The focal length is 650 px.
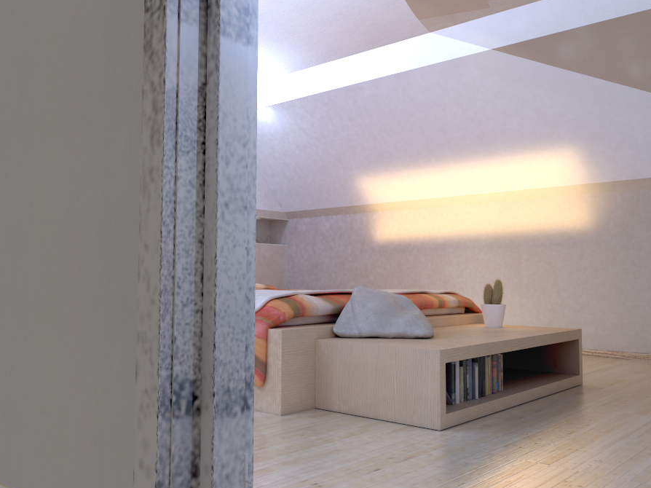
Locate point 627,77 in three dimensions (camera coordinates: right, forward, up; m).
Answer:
(1.98, 4.22, 1.09)

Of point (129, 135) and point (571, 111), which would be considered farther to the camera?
point (571, 111)

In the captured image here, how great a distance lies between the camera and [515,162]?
201 inches

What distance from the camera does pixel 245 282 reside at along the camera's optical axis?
1169 mm

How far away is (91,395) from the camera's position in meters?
1.54

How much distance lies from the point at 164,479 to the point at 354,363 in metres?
1.73

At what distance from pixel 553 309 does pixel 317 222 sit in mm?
2663

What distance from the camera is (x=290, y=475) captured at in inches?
74.7

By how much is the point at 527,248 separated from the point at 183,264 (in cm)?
458

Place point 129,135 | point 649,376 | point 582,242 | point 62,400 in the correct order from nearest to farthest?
point 129,135, point 62,400, point 649,376, point 582,242

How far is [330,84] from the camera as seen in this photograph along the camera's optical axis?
18.1 ft

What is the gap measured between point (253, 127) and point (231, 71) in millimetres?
112

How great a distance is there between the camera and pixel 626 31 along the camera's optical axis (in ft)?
13.2

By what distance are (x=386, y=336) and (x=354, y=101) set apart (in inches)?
120

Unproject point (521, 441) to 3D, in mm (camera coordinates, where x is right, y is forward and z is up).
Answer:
(695, 2303, -702)

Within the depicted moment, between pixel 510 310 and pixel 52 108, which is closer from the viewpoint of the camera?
pixel 52 108

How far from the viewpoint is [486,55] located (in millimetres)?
4615

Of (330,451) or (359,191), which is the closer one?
(330,451)

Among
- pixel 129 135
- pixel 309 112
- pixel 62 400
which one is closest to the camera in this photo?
pixel 129 135

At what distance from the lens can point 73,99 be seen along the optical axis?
167 centimetres

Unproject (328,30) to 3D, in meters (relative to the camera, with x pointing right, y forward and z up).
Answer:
(0.02, 4.67, 1.55)

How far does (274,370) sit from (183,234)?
1737 mm

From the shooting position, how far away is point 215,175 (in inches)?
44.5
